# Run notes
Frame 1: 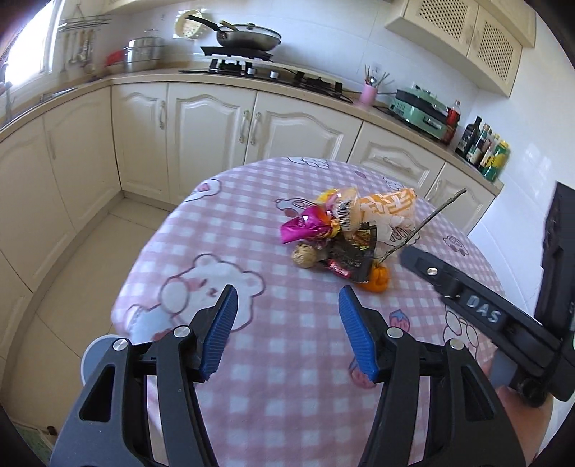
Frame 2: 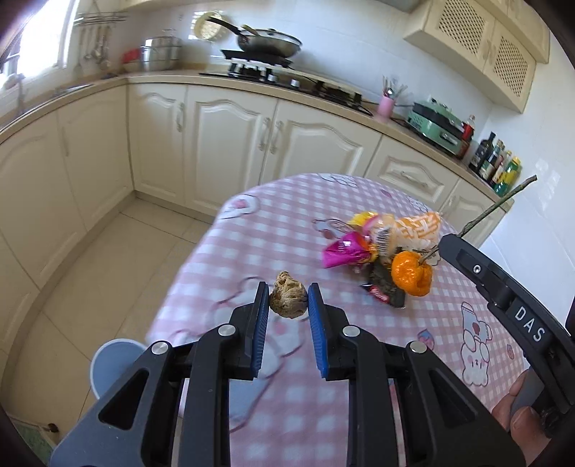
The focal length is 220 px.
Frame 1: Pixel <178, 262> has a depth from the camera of 18.1 cm.
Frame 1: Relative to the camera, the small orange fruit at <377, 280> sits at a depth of 20.8 cm.
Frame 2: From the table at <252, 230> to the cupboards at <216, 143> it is 79.5 cm.
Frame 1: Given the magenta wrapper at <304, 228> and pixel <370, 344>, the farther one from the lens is the magenta wrapper at <304, 228>.
